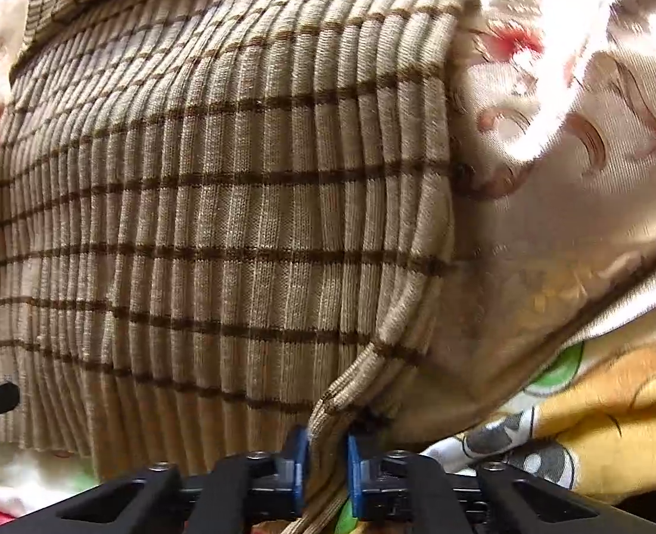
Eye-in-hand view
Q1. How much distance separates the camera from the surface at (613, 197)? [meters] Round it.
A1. That's 0.10 meters.

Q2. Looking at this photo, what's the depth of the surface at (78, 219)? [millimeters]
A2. I'd say 193 millimeters.

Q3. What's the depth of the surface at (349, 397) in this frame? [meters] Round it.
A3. Around 0.13 meters.

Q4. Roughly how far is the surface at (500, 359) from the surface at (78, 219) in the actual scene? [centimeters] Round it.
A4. Roughly 19 centimeters.

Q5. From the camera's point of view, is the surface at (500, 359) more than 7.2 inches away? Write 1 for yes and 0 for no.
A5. 0

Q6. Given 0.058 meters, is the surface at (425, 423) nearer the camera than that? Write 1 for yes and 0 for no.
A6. 0

